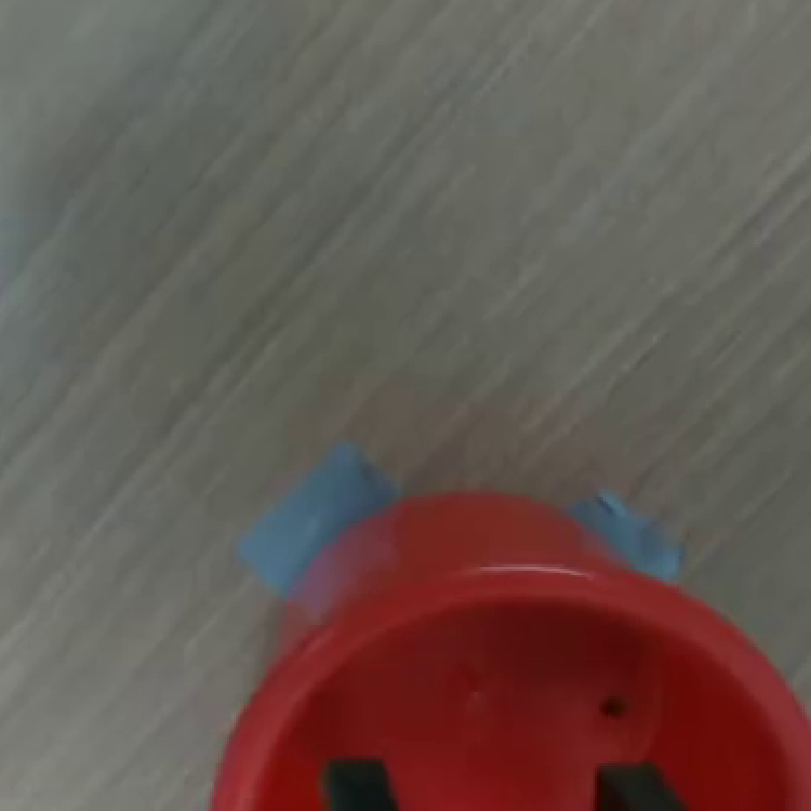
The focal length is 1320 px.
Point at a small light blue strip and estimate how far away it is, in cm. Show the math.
Location: (344, 492)
Opposite edges: (258, 575), (373, 467)
Size in pixels = sqrt((373 - 258)^2 + (575 - 467)^2) = 158 px
Real size: about 3.3 cm
Distance from the camera = focal length * real size / size in pixels = 1320 * 3.3 / 158 = 27.6 cm
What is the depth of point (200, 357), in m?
0.269
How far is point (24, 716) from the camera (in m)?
0.285
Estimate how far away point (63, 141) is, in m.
0.262
